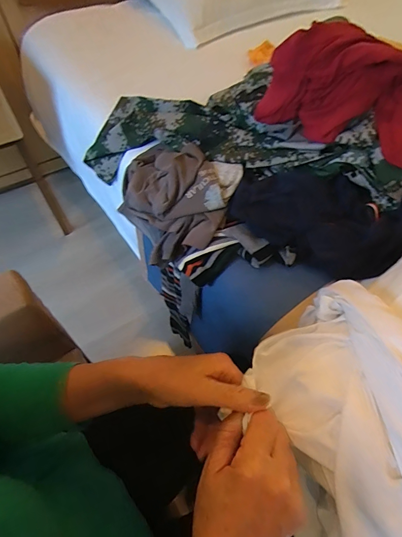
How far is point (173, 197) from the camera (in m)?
0.604
